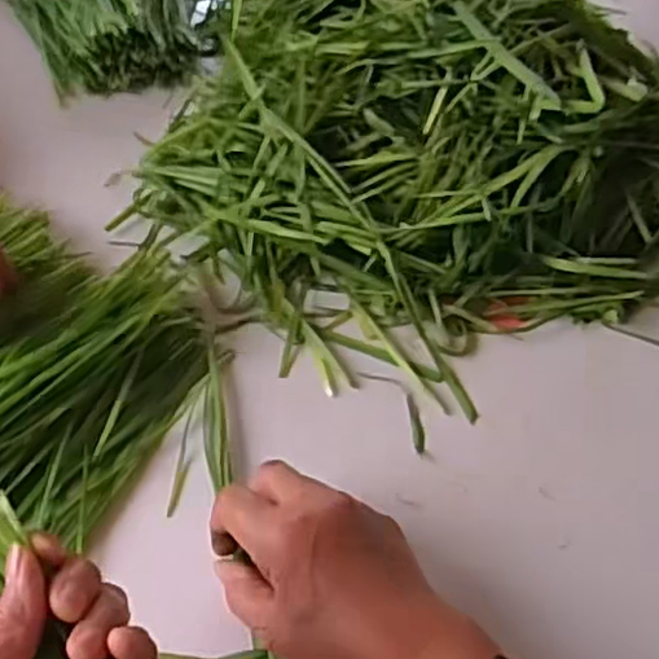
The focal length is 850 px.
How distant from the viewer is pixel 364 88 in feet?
1.898

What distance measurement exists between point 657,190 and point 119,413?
385 millimetres

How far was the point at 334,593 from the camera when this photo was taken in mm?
369

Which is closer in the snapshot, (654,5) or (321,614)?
(321,614)

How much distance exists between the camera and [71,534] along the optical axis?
43.6 cm

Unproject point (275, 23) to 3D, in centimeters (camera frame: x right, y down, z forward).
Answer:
(-4.2, -22.9, 64.0)

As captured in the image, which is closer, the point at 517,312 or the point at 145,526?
the point at 145,526

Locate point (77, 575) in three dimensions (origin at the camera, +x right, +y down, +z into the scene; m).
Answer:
(-0.096, 0.094, 0.313)

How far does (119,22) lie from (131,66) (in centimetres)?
3.6

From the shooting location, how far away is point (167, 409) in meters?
0.503

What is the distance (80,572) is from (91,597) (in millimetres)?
11

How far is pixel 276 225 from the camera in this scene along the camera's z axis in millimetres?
562

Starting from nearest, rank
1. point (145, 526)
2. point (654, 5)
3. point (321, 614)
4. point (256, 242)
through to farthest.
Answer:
1. point (321, 614)
2. point (145, 526)
3. point (256, 242)
4. point (654, 5)

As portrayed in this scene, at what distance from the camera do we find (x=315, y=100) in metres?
0.582

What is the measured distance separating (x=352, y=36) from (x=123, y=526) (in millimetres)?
367

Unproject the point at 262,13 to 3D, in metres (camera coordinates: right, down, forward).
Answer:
(-0.052, -0.239, 0.643)

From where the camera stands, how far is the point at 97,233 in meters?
0.608

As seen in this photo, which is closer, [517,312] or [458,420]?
[458,420]

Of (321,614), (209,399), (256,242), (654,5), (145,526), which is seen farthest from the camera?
(654,5)

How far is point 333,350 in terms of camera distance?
539mm

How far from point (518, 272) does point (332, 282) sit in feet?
0.399

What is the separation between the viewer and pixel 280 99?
1.931 feet

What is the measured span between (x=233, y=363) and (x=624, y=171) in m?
0.290
